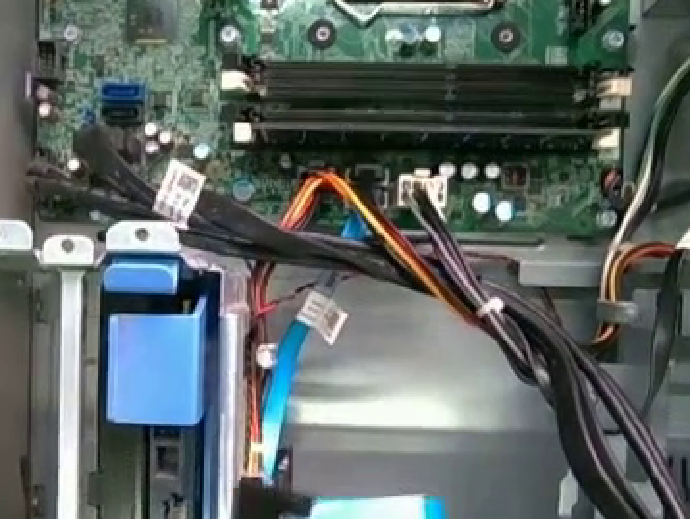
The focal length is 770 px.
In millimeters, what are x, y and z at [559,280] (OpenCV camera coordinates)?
(89, 9, 332)

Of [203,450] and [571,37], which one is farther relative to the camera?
[571,37]

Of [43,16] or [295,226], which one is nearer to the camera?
[295,226]

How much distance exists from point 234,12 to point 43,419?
193 millimetres

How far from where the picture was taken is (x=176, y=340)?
17.7 cm

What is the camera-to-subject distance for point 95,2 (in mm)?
318

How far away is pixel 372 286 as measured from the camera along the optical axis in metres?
0.339

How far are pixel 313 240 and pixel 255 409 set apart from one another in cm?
6.1

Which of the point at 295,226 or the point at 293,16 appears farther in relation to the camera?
the point at 293,16

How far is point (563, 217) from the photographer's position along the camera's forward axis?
32.8cm

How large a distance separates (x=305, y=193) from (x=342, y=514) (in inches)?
5.19

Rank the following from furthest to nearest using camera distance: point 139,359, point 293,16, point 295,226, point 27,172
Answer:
point 293,16 > point 27,172 > point 295,226 > point 139,359

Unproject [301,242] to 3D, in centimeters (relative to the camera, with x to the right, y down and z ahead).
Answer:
(-1.5, -0.6, 25.9)

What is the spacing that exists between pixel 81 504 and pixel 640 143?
0.870 ft

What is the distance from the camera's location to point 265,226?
25.1 centimetres

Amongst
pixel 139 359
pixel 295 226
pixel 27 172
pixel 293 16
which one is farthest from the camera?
pixel 293 16

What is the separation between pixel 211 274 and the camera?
0.189m

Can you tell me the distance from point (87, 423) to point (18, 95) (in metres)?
0.166

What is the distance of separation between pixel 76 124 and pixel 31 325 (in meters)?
0.089

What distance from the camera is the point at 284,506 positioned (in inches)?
7.41

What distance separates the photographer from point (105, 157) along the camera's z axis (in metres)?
0.262

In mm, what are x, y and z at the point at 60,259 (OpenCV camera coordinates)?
(-68, 0, 176)

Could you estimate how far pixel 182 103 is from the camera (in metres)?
0.319
